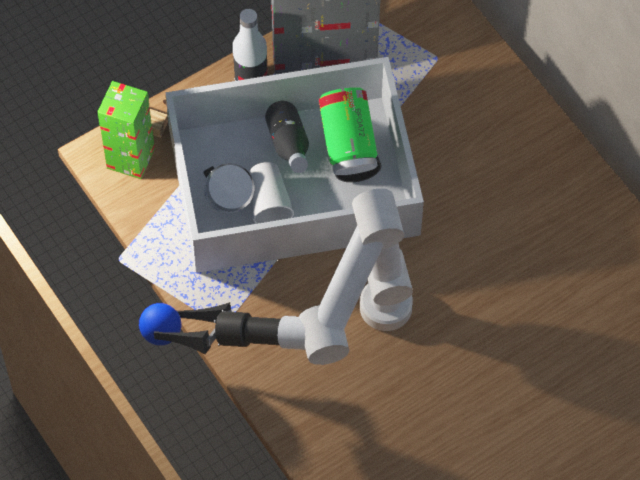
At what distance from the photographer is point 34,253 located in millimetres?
4920

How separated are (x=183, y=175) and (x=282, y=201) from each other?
179 millimetres

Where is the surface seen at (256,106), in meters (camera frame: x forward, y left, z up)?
(4.070, 0.114, 0.239)

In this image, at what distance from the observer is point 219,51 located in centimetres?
516.7

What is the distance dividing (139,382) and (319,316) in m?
1.186

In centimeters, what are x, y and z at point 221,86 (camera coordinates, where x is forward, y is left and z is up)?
(399.8, 17.3, 27.0)

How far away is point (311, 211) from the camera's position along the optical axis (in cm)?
401.3

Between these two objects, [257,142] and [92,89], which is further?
[92,89]

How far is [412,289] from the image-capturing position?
3.809 metres

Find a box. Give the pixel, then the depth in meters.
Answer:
[126, 130], 3.907 meters

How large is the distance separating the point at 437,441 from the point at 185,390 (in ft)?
3.512

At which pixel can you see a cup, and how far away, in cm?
(269,194), 395.1 cm

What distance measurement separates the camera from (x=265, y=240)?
153.64 inches

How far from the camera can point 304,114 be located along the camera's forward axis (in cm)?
410.8

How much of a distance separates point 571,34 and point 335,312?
73.4cm

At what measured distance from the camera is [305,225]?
3.882 m

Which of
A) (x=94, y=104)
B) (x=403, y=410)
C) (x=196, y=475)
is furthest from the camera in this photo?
(x=94, y=104)

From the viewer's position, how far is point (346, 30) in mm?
4019

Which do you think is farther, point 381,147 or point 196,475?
point 196,475
